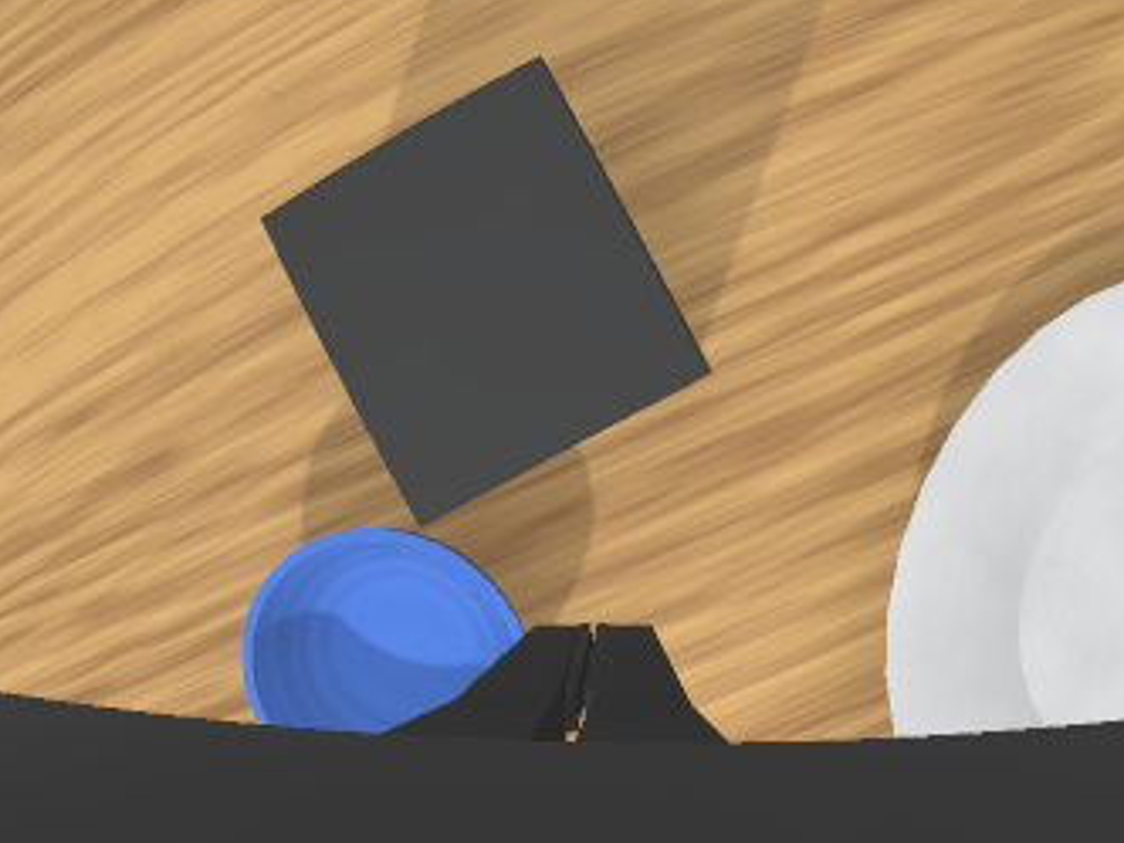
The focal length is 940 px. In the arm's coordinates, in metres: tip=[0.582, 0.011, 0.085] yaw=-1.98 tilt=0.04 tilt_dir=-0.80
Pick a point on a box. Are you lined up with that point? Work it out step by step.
Box: at (482, 292)
Going straight down, the gripper lands at: (616, 510)
Offset right in the image ≈ -0.024 m
Offset up in the image ≈ 0.055 m
Image right, in the arm's axes = (cos(yaw), sin(yaw)) = (cos(-1.98), sin(-1.98)) = (-0.398, -0.917)
Image up, in the arm's axes = (-sin(yaw), cos(yaw)) = (0.917, -0.398)
Move = offset right × image right + offset up × image up = -0.024 × (-0.398, -0.917) + 0.055 × (0.917, -0.398) = (0.060, 0.000) m
Goal = tip + move = (0.582, 0.011) + (0.060, 0.000) = (0.642, 0.011) m
Length of the move = √(0.060² + 0.000²) = 0.060 m
Lined up (within 0.02 m)? 0.060 ≥ 0.02, so no
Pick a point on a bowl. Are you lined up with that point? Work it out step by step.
Bowl: at (370, 631)
Going straight down, the gripper lands at: (616, 510)
Offset right in the image ≈ -0.069 m
Offset up in the image ≈ -0.034 m
Image right, in the arm's axes = (cos(yaw), sin(yaw)) = (cos(-1.98), sin(-1.98)) = (-0.398, -0.917)
Image up, in the arm's axes = (-sin(yaw), cos(yaw)) = (0.917, -0.398)
Move = offset right × image right + offset up × image up = -0.069 × (-0.398, -0.917) + (-0.034) × (0.917, -0.398) = (-0.004, 0.077) m
Goal = tip + move = (0.582, 0.011) + (-0.004, 0.077) = (0.578, 0.088) m
Length of the move = √((-0.004)² + 0.077²) = 0.077 m
Lined up (within 0.02 m)? 0.077 ≥ 0.02, so no
